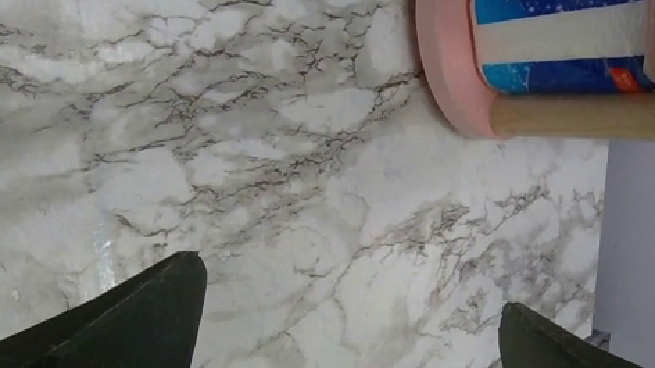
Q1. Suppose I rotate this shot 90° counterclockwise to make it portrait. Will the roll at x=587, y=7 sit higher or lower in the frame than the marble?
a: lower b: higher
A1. b

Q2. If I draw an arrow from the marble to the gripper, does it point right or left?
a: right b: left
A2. a

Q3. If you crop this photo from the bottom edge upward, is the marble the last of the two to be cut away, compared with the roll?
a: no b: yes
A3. a

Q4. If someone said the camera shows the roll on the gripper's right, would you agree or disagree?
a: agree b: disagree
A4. a

